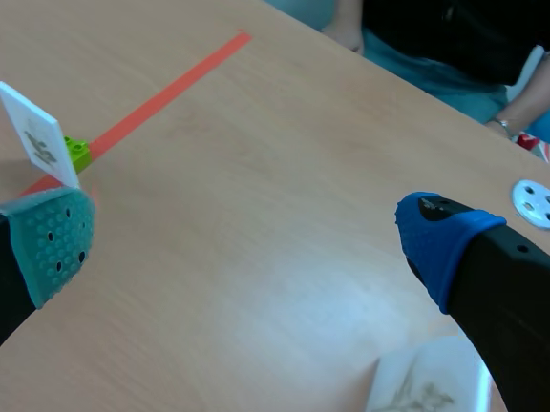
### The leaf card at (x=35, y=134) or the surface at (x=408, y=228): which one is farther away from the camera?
the leaf card at (x=35, y=134)

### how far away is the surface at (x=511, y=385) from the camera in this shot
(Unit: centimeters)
7.4 cm

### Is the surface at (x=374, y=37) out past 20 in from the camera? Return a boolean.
true

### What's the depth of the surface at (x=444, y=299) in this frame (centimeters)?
9.6 cm

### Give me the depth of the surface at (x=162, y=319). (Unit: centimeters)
32.8 cm

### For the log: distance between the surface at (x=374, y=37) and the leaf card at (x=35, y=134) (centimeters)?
73.8 cm

